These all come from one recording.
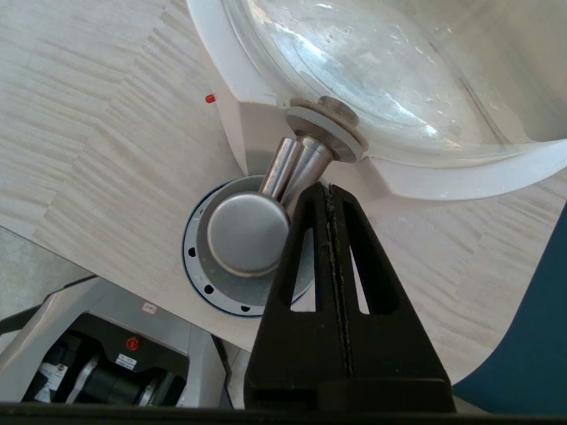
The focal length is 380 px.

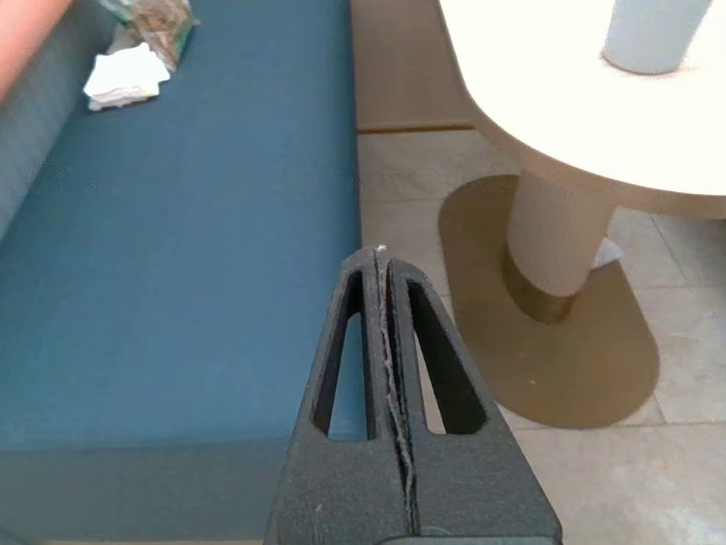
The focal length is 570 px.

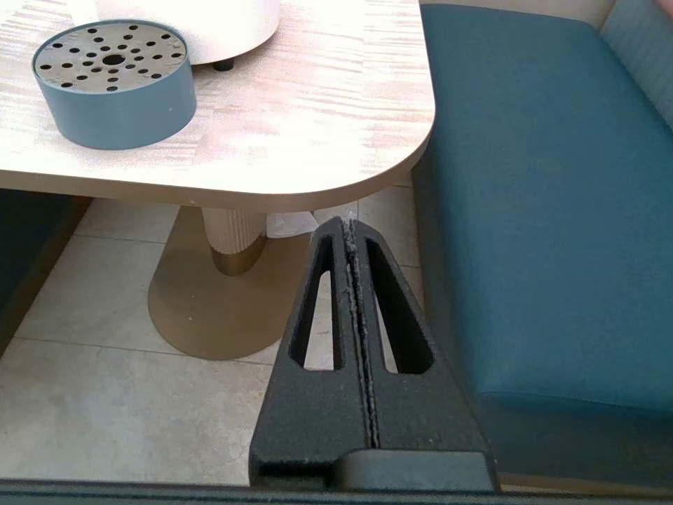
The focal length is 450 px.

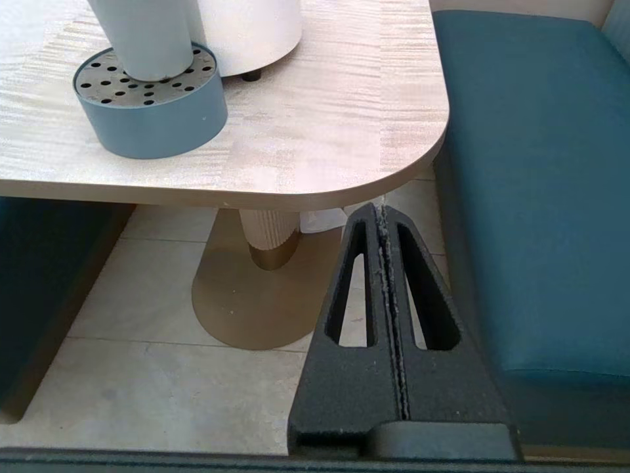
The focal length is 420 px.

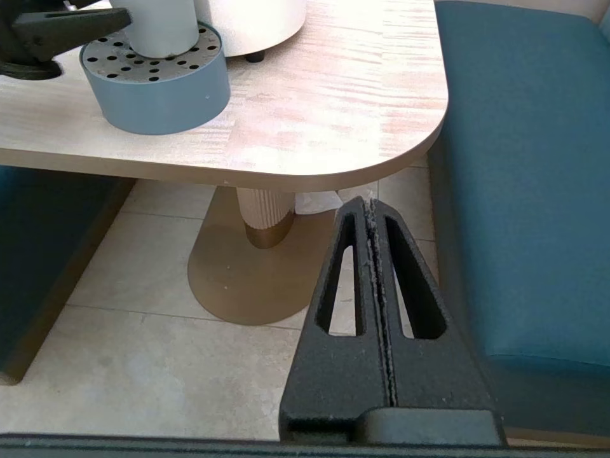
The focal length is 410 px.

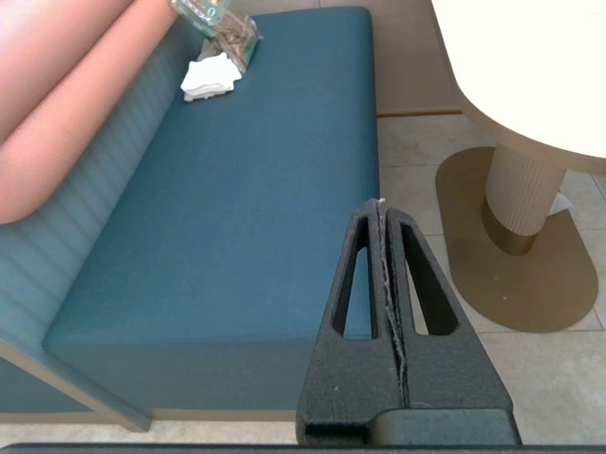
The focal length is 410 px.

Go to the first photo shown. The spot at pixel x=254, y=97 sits fourteen centimetres from the camera.
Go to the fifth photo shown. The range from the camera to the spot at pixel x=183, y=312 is one hundred eight centimetres.
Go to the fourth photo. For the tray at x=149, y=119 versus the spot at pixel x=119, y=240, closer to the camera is the tray at x=149, y=119.
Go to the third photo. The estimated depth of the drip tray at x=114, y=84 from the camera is thirty-two centimetres.
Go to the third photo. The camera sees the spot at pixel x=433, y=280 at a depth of eighty-six centimetres.
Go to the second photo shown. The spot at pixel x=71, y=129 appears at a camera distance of ninety-six centimetres.
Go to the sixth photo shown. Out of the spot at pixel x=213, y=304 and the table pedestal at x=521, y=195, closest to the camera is the spot at pixel x=213, y=304.
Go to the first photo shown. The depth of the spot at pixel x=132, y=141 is thirty-seven centimetres.
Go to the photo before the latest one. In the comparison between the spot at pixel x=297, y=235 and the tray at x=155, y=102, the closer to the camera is the tray at x=155, y=102.
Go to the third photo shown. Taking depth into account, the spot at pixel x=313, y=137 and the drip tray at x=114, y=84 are sixteen centimetres apart.
